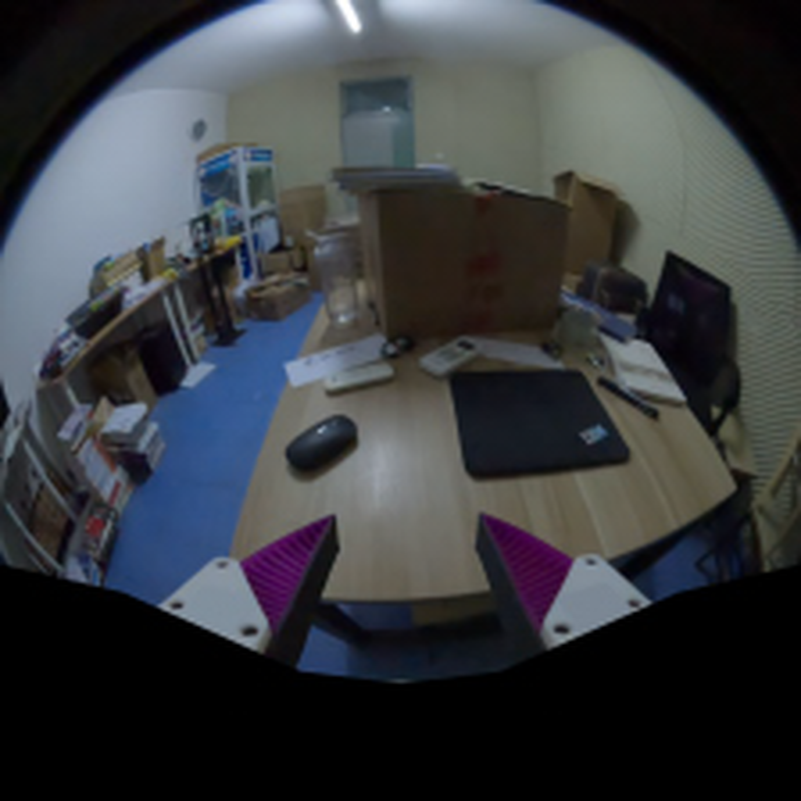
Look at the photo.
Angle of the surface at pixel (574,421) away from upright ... 90°
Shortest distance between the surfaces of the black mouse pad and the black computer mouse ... 13.6 centimetres
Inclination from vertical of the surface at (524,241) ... 1°
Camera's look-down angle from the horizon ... 39°
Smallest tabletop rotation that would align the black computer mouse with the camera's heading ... 43°
